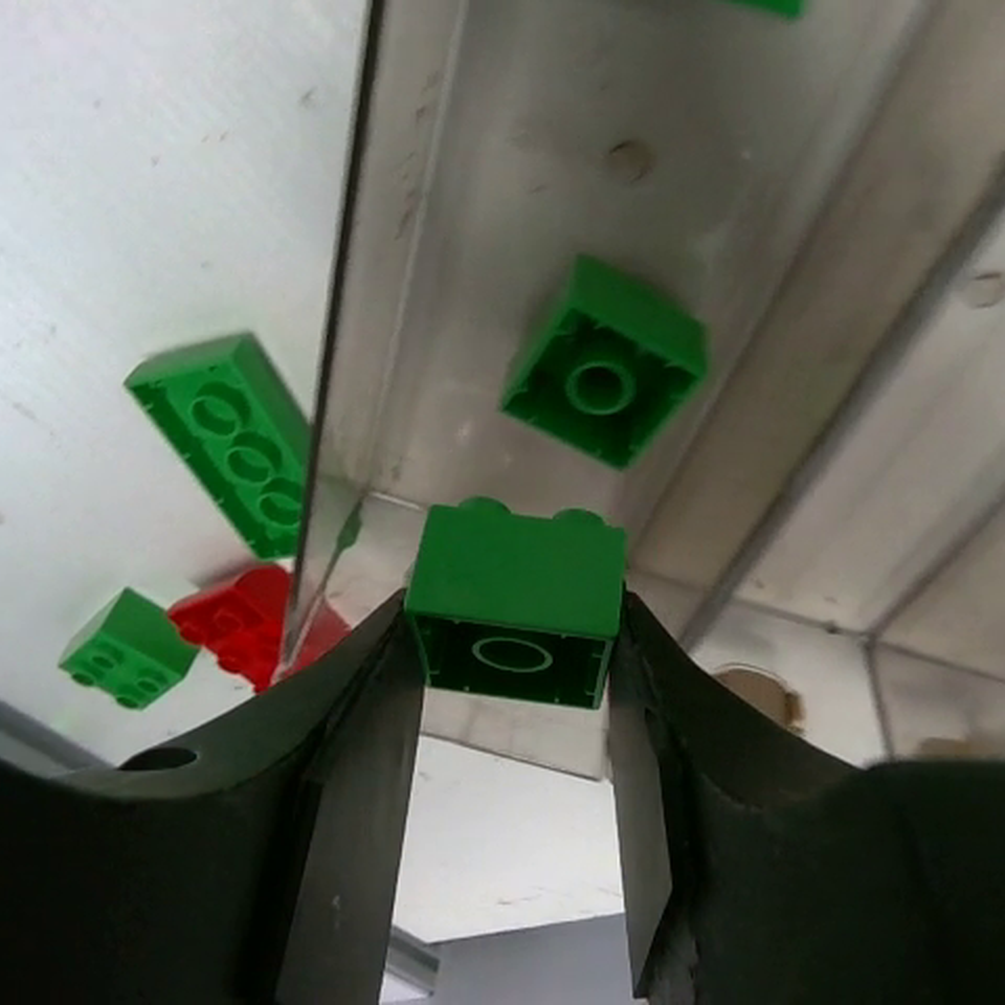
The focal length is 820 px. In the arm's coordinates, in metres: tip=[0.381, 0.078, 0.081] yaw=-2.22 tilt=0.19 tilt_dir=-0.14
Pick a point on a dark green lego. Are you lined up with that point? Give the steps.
Dark green lego: at (514, 601)
Where the gripper would land: (518, 606)
Offset right in the picture ≈ 0.001 m
Offset up in the picture ≈ 0.016 m
Picture right, in the arm's axes = (cos(yaw), sin(yaw)) = (cos(-2.22), sin(-2.22)) = (-0.605, -0.797)
Picture up, in the arm's axes = (-sin(yaw), cos(yaw)) = (0.797, -0.605)
Move = offset right · picture right + offset up · picture up = 0.001 · (-0.605, -0.797) + 0.016 · (0.797, -0.605) = (0.012, -0.010) m
Goal = tip + move = (0.381, 0.078) + (0.012, -0.010) = (0.393, 0.068) m
Distance to move = √(0.012² + (-0.010)²) = 0.016 m
Lined up (within 0.02 m)? 0.016 < 0.02, so yes
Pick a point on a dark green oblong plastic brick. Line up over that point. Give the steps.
Dark green oblong plastic brick: at (214, 396)
Where the gripper would land: (518, 606)
Offset right in the picture ≈ -0.083 m
Offset up in the picture ≈ 0.001 m
Picture right, in the arm's axes = (cos(yaw), sin(yaw)) = (cos(-2.22), sin(-2.22)) = (-0.605, -0.797)
Picture up, in the arm's axes = (-sin(yaw), cos(yaw)) = (0.797, -0.605)
Move = offset right · picture right + offset up · picture up = -0.083 · (-0.605, -0.797) + 0.001 · (0.797, -0.605) = (0.051, 0.066) m
Goal = tip + move = (0.381, 0.078) + (0.051, 0.066) = (0.432, 0.144) m
Distance to move = √(0.051² + 0.066²) = 0.083 m
Lined up to begin with (within 0.02 m)? 0.083 ≥ 0.02, so no
